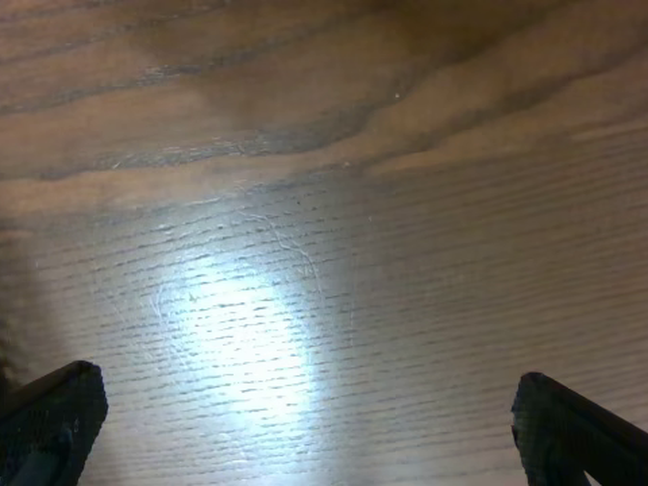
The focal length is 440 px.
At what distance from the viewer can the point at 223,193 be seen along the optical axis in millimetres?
172

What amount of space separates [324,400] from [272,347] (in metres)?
0.038

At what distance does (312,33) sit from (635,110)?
0.404 feet

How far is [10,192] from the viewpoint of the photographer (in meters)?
0.168

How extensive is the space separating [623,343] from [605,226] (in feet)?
0.196

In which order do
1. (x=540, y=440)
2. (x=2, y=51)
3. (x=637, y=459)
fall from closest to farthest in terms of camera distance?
(x=637, y=459) → (x=540, y=440) → (x=2, y=51)

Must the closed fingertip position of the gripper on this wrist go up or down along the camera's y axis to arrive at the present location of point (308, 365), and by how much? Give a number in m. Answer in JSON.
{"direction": "down", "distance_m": 0.021}

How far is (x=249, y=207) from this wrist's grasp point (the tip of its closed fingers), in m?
0.097

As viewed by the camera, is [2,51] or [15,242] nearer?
[2,51]

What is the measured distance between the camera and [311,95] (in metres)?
0.160

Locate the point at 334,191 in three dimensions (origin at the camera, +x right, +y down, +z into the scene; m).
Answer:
(0.004, -0.020, 0.173)

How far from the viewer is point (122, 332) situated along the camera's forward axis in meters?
0.191

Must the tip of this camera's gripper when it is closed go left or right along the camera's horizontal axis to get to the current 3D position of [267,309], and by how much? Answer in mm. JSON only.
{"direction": "left", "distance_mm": 20}

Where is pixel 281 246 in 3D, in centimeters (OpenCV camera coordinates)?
(-1.8, 0.1, 18.0)

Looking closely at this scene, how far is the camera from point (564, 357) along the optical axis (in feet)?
0.669

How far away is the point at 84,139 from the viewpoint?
0.162 metres

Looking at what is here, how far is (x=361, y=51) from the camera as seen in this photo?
0.511 feet

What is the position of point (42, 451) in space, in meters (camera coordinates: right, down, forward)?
(-0.050, 0.037, 0.076)

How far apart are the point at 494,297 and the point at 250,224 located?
4.30 inches

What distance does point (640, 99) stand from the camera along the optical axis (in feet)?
0.543

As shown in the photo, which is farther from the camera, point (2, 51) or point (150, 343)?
point (150, 343)

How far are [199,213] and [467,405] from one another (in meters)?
0.153

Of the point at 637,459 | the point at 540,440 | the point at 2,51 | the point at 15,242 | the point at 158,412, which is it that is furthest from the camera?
the point at 158,412

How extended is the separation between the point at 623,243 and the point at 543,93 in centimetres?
7.3

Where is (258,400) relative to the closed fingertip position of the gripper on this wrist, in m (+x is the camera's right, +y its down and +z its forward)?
(-0.027, 0.040, 0.112)

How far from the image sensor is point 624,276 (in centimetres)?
19.1

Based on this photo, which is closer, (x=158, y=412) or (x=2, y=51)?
(x=2, y=51)
